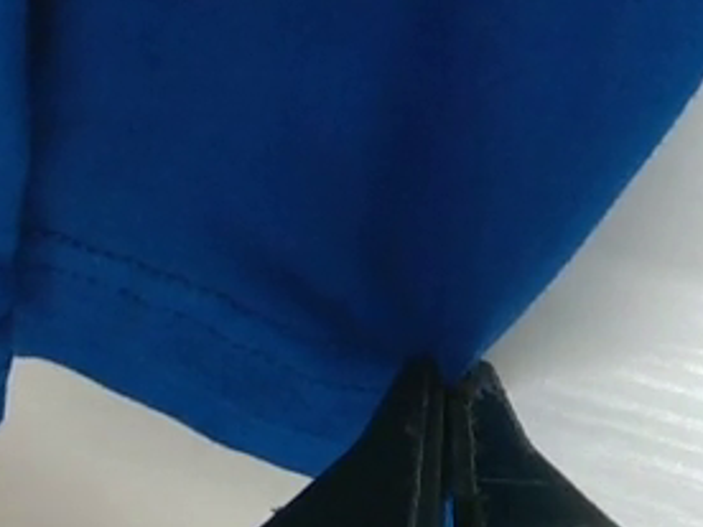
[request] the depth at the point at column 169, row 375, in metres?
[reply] ~0.158 metres
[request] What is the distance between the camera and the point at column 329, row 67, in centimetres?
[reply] ~12.5 centimetres
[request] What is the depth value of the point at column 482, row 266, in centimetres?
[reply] ~13.1 centimetres
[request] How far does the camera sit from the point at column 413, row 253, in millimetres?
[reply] ~134 millimetres
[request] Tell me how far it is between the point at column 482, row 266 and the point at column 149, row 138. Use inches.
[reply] ~1.9 inches
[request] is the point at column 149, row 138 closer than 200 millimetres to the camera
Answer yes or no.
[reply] yes
